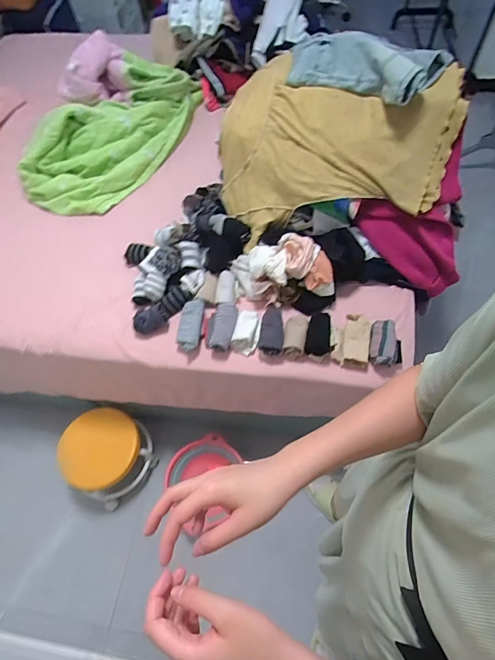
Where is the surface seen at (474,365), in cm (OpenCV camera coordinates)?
(18.0, 2.9, 30.0)

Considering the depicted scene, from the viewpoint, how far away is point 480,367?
29.4 centimetres

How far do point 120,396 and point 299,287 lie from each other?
678 mm

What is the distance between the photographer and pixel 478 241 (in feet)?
5.754

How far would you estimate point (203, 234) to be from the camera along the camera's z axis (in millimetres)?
1045

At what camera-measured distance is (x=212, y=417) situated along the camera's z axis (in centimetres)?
134.9

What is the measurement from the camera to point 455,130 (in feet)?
2.928

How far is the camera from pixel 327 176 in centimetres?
92.4

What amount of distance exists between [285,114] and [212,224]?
0.326m

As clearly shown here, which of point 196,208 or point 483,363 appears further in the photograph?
point 196,208

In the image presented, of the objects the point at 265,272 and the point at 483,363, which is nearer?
the point at 483,363

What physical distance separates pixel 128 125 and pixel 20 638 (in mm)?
1680

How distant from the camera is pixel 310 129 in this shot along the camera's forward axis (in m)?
0.915

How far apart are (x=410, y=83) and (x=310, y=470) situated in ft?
2.747

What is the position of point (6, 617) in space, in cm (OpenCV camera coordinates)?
(-74.3, 88.6, 115.9)

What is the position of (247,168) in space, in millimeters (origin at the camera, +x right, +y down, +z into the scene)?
(0, -414, 971)

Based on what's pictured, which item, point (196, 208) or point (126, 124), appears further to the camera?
point (126, 124)

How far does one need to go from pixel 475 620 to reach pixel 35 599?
1.411 m

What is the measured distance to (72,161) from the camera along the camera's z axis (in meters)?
1.266

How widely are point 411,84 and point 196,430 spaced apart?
116.7cm

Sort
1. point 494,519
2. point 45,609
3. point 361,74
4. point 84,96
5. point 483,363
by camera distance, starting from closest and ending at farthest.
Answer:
point 494,519 → point 483,363 → point 361,74 → point 45,609 → point 84,96

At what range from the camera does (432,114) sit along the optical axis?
87.5cm

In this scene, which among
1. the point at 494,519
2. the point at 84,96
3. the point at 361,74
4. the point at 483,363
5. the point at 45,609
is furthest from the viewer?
the point at 84,96
